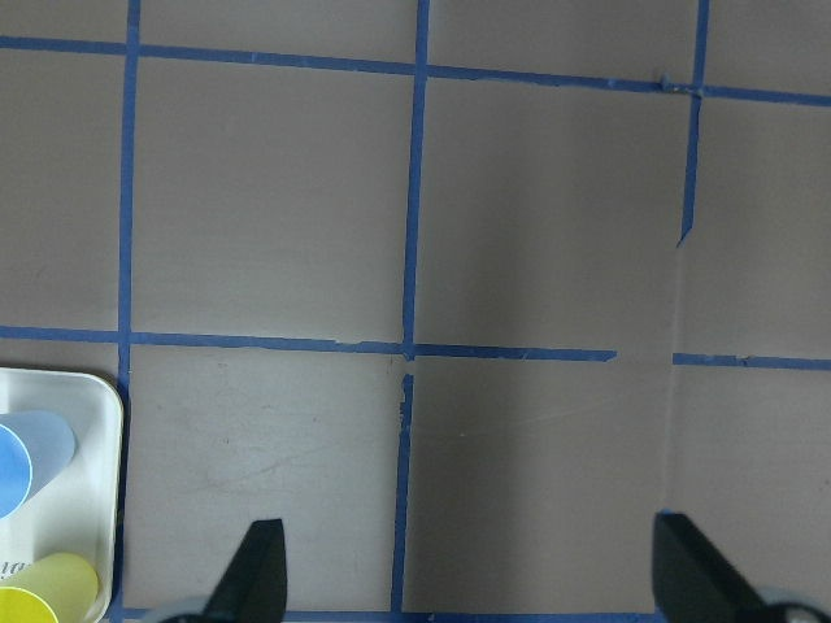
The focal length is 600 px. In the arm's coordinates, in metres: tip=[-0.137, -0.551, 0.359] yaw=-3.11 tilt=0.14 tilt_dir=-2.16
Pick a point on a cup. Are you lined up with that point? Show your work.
Cup: at (35, 438)
Spot straight below the gripper: (404, 379)
Offset right in the picture ≈ -0.279 m
Offset up in the picture ≈ -0.030 m
Picture right, in the arm's axes = (cos(yaw), sin(yaw)) = (cos(-3.11), sin(-3.11)) = (-1.000, -0.032)
Picture up, in the arm's axes = (-sin(yaw), cos(yaw)) = (0.032, -1.000)
Move = offset right * picture right + offset up * picture up = -0.279 * (-1.000, -0.032) + (-0.030) * (0.032, -1.000) = (0.278, 0.039) m
Target = tip + move = (-0.137, -0.551) + (0.278, 0.039) = (0.141, -0.512) m
Length of the move = sqrt(0.278^2 + 0.039^2) = 0.281 m
Lined up (within 0.02 m)? 0.281 >= 0.02, so no
